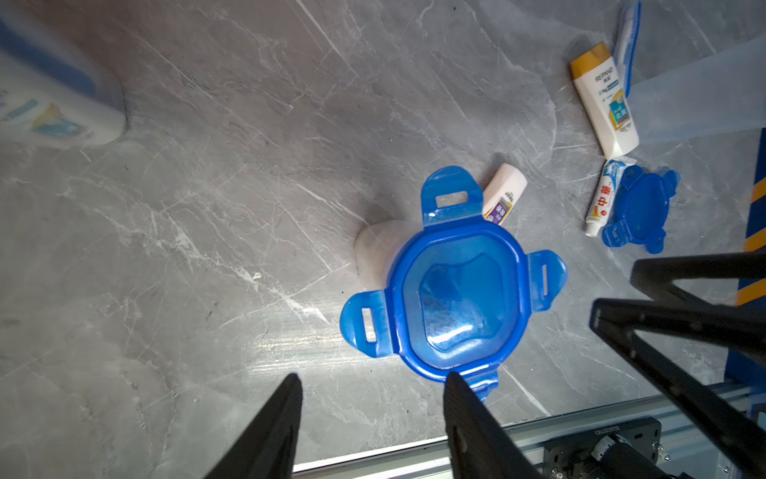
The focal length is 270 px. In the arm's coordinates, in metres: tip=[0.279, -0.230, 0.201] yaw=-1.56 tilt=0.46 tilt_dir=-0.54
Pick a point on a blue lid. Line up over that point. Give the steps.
Blue lid: at (647, 190)
Spot straight below the gripper: (353, 332)
Gap right in the image ≈ 0.406 m
Gap up in the image ≈ 0.084 m
Image right, in the arm's axes = (cos(yaw), sin(yaw)) = (cos(-1.56), sin(-1.56)) = (0.011, -1.000)
Image up, in the arm's axes = (-sin(yaw), cos(yaw)) = (1.000, 0.011)
Move = gap right × image right + gap up × image up = 0.406 × (0.011, -1.000) + 0.084 × (1.000, 0.011) = (0.088, -0.405) m
New position = tip + move = (0.279, -0.230) + (0.088, -0.405) = (0.367, -0.635) m
Length of the move = √(0.088² + (-0.405)²) = 0.414 m
Already lined up (within 0.02 m)? 0.414 ≥ 0.02, so no
